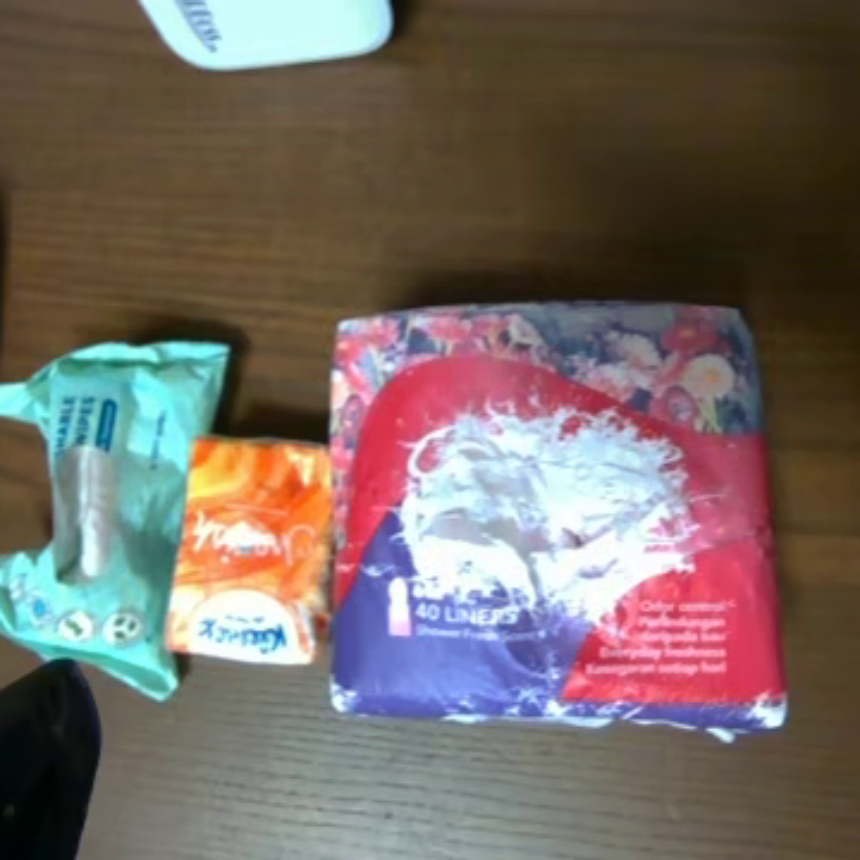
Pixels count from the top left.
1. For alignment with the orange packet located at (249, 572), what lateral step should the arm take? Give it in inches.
2.8 inches to the left
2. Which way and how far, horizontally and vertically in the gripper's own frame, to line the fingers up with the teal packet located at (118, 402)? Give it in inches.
4.6 inches to the left / 1.2 inches down
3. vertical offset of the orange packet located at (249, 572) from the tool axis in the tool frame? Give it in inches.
3.0 inches down
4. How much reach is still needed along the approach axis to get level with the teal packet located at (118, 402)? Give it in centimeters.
Roughly 16.9 centimeters
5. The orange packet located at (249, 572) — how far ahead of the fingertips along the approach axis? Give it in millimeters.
Roughly 137 millimeters
